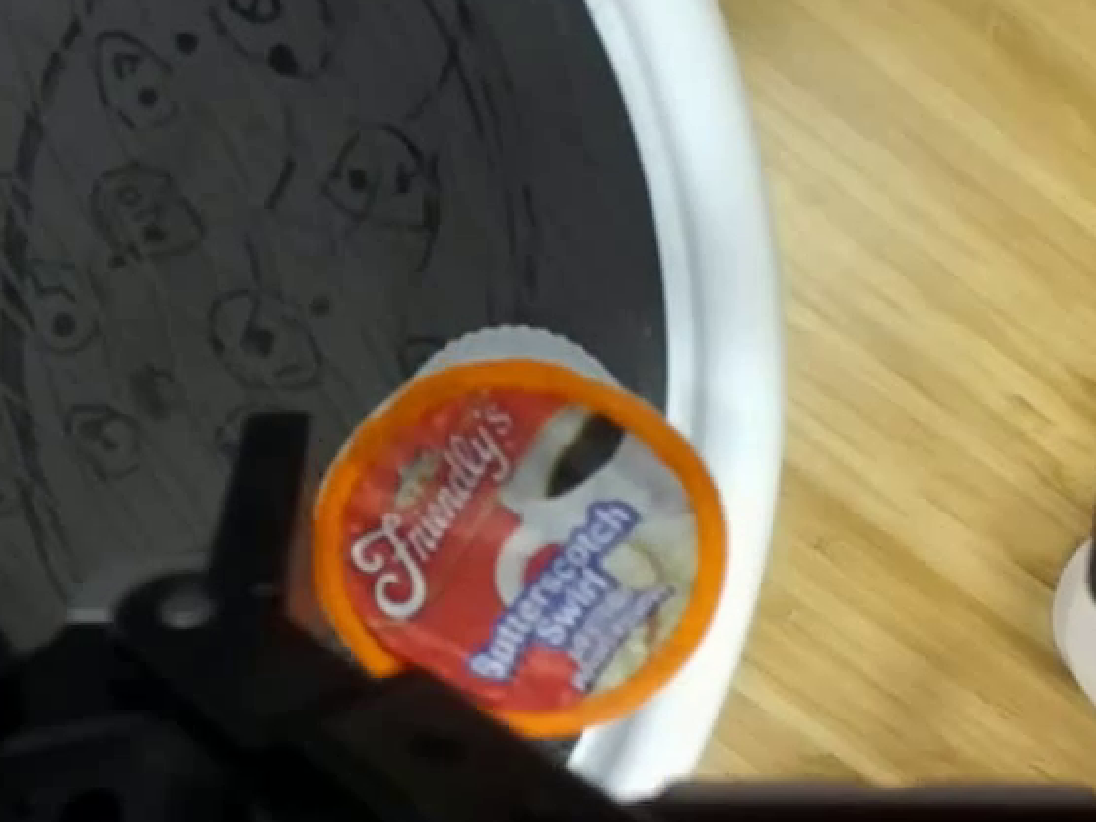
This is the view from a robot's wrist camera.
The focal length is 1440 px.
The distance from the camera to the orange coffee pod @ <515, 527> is 17.5 centimeters.
